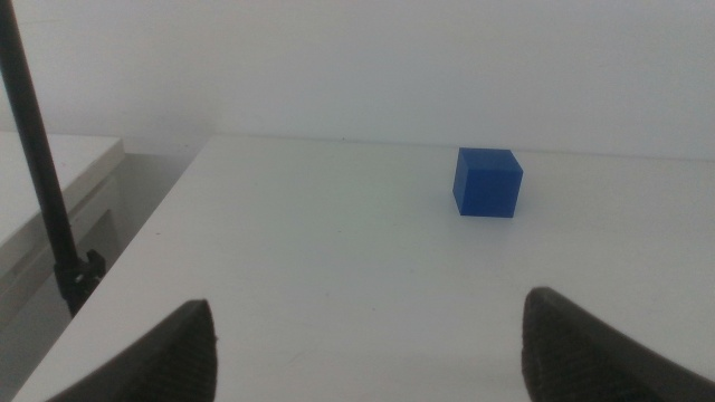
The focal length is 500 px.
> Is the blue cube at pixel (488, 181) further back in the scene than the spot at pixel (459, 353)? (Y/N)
Y.
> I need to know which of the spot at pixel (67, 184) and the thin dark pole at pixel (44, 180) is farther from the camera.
The spot at pixel (67, 184).
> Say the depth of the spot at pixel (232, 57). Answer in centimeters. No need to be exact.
60 cm.
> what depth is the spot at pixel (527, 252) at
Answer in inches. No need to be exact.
17 in.
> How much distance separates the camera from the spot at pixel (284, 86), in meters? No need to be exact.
0.62 m.
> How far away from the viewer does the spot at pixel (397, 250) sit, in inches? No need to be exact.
17 in.
